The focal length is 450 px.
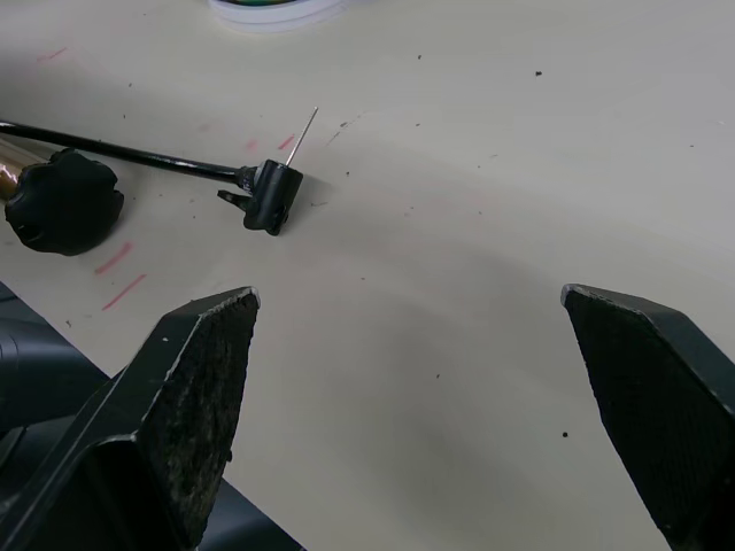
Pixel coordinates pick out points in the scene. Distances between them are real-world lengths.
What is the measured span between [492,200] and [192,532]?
0.523 feet

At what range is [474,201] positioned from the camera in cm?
18.8

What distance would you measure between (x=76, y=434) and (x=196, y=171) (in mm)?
189

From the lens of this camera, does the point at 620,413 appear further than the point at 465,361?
No

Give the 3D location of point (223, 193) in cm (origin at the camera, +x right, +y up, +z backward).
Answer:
(-6.6, 3.6, -20.6)

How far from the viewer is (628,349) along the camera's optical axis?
0.252ft

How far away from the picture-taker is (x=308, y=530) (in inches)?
5.07

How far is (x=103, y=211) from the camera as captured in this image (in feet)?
0.672

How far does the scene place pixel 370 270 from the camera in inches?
6.99

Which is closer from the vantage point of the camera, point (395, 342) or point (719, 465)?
point (719, 465)

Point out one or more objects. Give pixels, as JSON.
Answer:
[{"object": "needle", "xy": [301, 137]}]

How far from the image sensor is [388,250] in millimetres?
182

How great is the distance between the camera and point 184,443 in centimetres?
6.4

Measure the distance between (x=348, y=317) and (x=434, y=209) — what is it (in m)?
0.060

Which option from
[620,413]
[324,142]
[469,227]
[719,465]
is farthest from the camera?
[324,142]

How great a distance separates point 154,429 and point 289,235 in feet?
0.465

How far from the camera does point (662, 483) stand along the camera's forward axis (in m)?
0.069

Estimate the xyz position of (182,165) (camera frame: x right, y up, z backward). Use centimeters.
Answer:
(-9.5, 5.4, -22.7)
